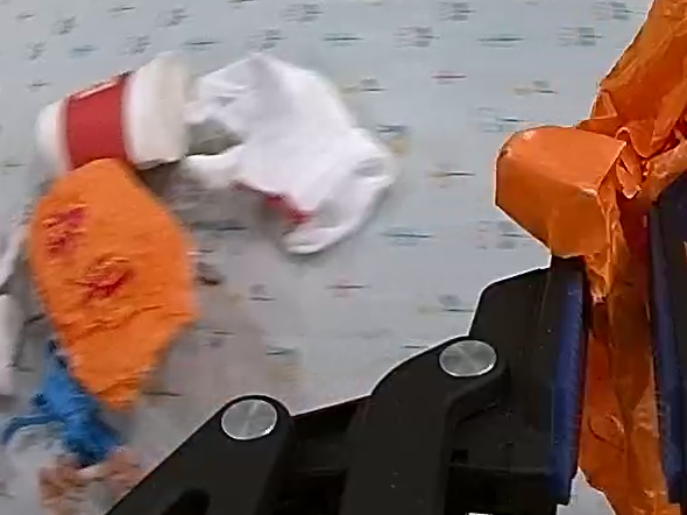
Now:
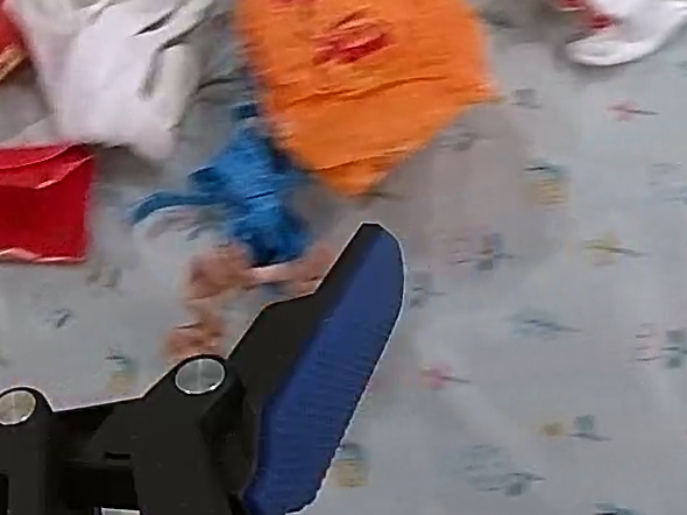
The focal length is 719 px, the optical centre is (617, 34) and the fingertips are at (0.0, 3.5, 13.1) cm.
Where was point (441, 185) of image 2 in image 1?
[206, 379]
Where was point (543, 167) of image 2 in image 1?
[279, 351]
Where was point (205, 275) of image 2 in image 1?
[49, 481]
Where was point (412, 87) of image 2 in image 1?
[145, 316]
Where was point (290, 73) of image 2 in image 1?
[69, 314]
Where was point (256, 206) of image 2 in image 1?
[73, 422]
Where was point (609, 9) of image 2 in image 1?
[304, 204]
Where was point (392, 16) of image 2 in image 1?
[130, 253]
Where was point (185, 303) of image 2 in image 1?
[42, 503]
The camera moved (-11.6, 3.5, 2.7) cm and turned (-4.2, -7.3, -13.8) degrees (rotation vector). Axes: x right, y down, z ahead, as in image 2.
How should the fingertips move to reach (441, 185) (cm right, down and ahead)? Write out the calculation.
Same point in image 1: (206, 379)
Lens distortion: too large to triangulate
Depth ≈ 27.2 cm
Right of the camera ≈ -6.9 cm
Down from the camera ≈ 5.9 cm
Offset = (right, down, depth) - fingertips = (-6.9, 5.9, 27.2) - (0.0, 3.5, 13.1) = (-6.9, 2.4, 14.1) cm
Between the fingers? no
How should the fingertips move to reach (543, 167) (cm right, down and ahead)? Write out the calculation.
Same point in image 1: (279, 351)
Lens distortion: too large to triangulate
Depth ≈ 28.3 cm
Right of the camera = (x - centre x) × depth / focal length = (543 - 617) × 28.3 / 719 = -2.9 cm
Down from the camera = (y - centre y) × depth / focal length = (167 - 34) × 28.3 / 719 = 5.2 cm
Offset = (right, down, depth) - fingertips = (-2.9, 5.2, 28.3) - (0.0, 3.5, 13.1) = (-2.9, 1.7, 15.2) cm
Between the fingers? no
